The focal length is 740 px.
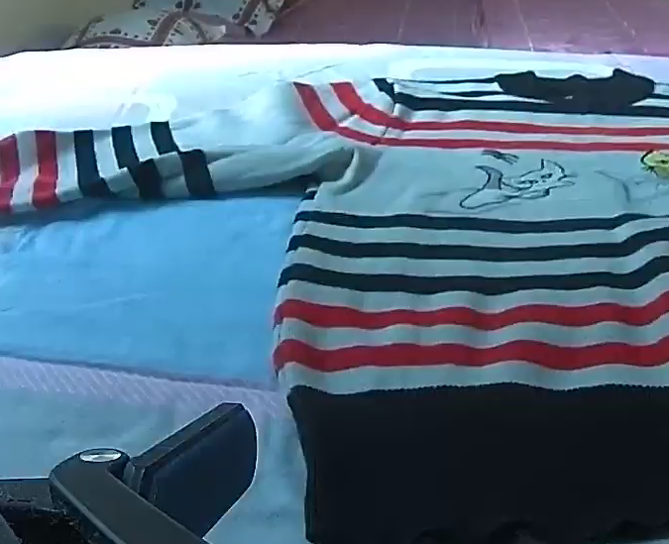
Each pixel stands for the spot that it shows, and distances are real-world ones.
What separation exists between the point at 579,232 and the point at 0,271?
0.38 m

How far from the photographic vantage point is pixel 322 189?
0.55 metres

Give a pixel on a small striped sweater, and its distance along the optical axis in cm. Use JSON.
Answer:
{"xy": [601, 301], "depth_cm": 40.4}

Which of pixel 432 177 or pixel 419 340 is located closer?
pixel 419 340

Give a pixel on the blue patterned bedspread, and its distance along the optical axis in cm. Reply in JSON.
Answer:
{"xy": [6, 321], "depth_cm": 41.0}

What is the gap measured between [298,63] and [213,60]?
0.338 feet

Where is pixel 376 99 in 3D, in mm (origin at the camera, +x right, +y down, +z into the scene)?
(37, -164, 699)

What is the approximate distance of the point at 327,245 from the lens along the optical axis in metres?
0.48

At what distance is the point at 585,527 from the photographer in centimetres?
27.6

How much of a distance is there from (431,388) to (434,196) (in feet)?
0.67

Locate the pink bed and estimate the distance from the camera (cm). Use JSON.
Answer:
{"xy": [501, 14], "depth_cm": 200.5}

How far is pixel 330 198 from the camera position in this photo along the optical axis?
0.53 m

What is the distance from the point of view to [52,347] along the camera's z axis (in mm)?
392

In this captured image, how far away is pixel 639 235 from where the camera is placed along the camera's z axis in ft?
1.50

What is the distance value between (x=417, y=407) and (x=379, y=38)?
5.780 feet

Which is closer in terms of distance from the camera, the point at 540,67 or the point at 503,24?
the point at 540,67

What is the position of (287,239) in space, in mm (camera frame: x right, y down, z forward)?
(-31, -21, 494)

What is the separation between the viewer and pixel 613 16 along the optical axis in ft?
6.43

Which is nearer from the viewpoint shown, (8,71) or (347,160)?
(347,160)

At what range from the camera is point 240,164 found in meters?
0.57
